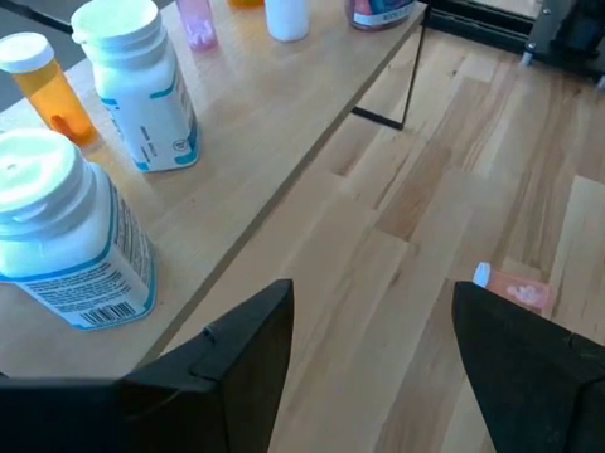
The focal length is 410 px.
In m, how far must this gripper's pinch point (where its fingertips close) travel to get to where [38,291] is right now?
0.137

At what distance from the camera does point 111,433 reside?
0.120ft

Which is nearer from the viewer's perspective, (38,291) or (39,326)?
(38,291)

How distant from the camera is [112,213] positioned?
0.581ft

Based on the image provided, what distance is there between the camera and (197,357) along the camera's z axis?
6.6 centimetres

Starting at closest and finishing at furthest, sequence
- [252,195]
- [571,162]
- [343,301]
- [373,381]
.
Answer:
[252,195]
[373,381]
[343,301]
[571,162]

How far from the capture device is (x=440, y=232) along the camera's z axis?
0.396 metres

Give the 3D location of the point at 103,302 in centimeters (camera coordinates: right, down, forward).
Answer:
(-8.5, 3.3, 18.4)

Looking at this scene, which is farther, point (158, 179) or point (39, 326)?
point (158, 179)

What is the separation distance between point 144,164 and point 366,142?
0.287m

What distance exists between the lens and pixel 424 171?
441mm

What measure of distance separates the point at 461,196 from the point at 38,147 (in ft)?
1.224

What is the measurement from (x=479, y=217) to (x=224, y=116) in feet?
0.890

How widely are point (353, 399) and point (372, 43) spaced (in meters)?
0.283

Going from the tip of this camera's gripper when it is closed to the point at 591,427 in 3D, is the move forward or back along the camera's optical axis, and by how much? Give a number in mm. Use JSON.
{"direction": "back", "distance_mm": 55}

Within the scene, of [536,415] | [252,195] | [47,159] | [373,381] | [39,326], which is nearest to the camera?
[536,415]

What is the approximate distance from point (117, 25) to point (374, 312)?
0.273 m

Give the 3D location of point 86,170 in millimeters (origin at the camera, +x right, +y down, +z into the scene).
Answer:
(-80, -21, 162)

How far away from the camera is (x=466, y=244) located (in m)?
0.385

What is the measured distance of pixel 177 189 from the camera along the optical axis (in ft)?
0.807

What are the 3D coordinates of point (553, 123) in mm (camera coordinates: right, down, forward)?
(313, -128, 476)

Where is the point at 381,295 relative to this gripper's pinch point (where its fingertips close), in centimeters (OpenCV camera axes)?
(5.0, 4.2, 25.3)

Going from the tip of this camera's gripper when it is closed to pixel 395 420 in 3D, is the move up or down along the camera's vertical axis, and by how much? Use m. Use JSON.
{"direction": "down", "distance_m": 0.128}

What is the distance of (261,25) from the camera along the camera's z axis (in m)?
0.341

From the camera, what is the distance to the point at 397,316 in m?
0.348

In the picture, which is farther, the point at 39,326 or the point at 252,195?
the point at 252,195

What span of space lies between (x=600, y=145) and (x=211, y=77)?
449 millimetres
